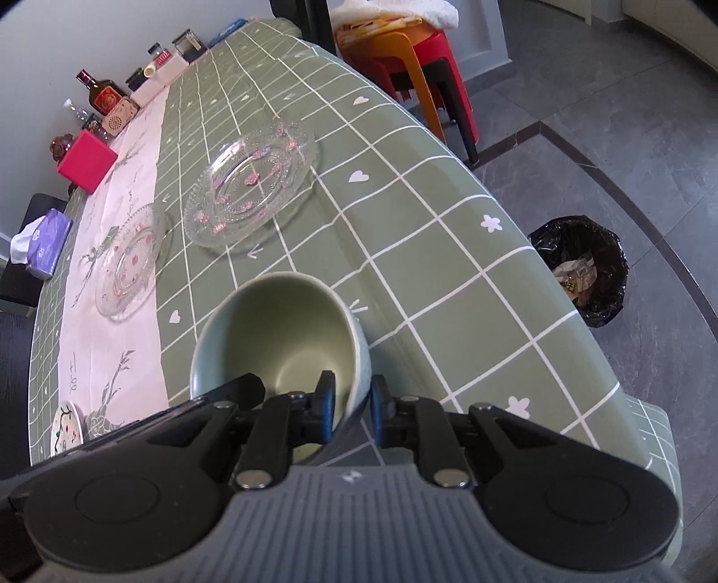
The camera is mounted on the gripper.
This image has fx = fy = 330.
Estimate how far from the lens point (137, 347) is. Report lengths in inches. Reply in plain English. The distance from the camera to point (137, 347) comes out to 11.3in.
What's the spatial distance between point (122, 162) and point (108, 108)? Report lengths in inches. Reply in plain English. The real-world distance between point (122, 162) and point (108, 108) is approximately 15.0in.
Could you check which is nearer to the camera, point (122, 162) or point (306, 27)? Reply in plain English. Comparing point (122, 162) and point (306, 27), the smaller distance from the camera belongs to point (306, 27).
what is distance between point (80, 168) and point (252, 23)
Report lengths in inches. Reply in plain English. distance from point (80, 168) to point (252, 23) is roughly 22.7in
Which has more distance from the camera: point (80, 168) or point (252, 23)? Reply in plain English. Comparing point (252, 23) with point (80, 168), the object at greater depth is point (252, 23).
